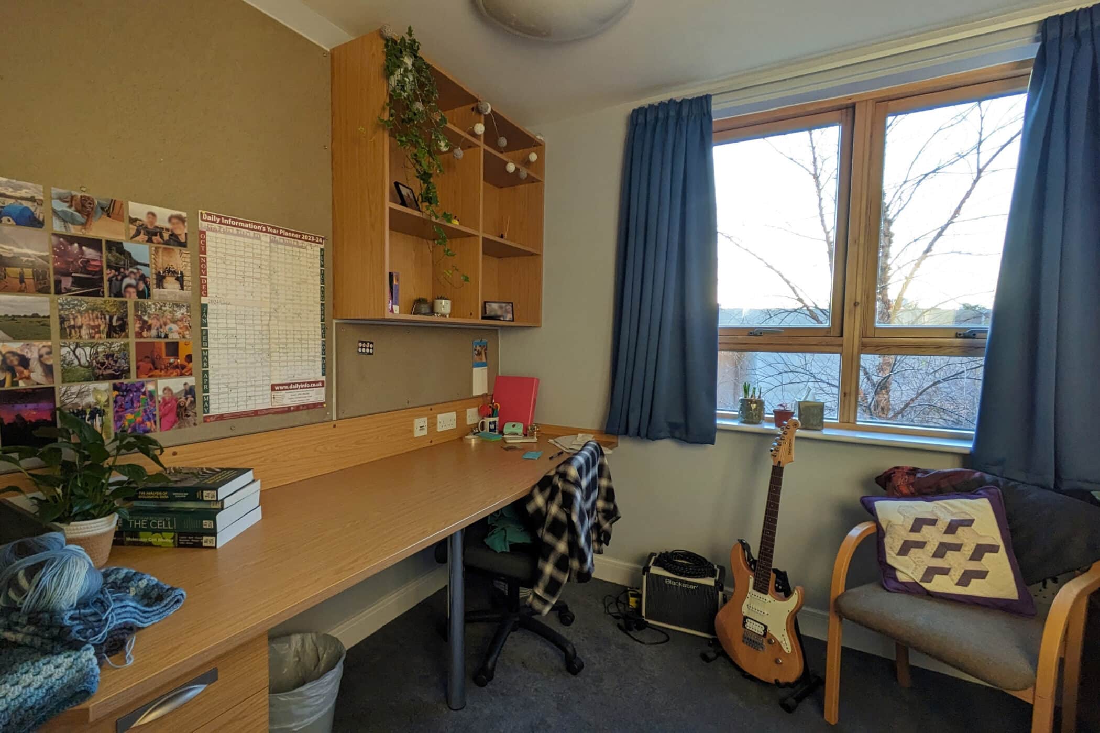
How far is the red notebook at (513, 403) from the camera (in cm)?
263.7
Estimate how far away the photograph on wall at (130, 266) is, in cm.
127.9
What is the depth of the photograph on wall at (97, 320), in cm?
122.5
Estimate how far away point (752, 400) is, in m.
2.211
